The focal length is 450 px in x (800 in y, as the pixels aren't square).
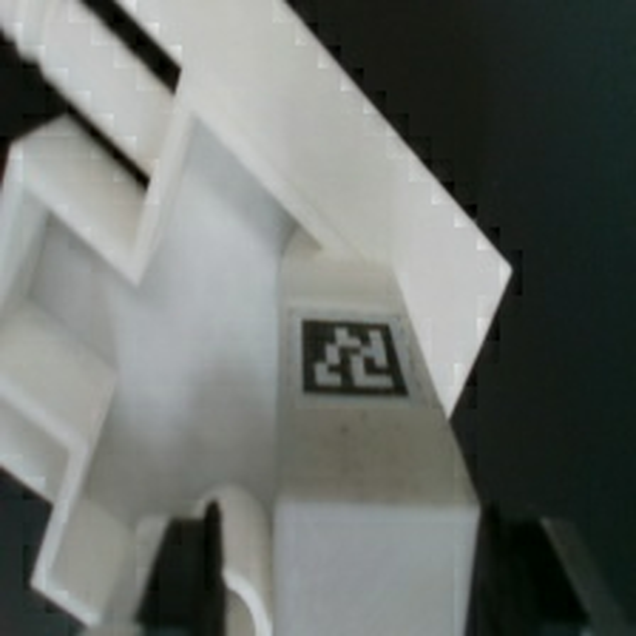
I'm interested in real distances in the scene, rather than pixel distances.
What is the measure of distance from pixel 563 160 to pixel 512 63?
2.7 cm

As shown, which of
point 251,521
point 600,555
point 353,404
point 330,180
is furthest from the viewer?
point 600,555

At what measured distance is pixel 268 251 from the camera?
0.148 metres

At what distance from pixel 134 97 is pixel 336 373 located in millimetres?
76

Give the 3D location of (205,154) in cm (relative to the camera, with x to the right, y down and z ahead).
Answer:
(-3.7, -2.8, 14.0)

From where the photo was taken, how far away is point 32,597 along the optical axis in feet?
0.558

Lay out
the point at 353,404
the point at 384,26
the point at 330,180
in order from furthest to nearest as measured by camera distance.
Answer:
the point at 384,26 → the point at 330,180 → the point at 353,404

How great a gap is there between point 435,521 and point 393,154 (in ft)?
0.211

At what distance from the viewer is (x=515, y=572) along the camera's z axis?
7.4cm

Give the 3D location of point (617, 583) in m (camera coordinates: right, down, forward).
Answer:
(0.127, 0.066, 0.193)

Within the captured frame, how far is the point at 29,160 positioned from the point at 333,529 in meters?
0.098

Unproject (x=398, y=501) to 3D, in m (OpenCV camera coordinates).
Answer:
(0.011, 0.016, 0.067)

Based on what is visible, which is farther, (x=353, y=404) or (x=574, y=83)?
(x=574, y=83)

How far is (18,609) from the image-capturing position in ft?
0.560

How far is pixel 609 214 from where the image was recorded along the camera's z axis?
0.157m

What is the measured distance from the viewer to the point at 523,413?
17.1 centimetres

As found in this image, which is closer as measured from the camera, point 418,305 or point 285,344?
point 285,344

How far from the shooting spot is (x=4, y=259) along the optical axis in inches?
4.74

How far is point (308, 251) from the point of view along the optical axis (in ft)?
0.421

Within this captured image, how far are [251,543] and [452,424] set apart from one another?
7.8 centimetres

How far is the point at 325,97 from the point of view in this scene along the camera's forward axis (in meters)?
0.113

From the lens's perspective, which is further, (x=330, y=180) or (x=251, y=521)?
(x=251, y=521)

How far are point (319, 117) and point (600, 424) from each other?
135mm
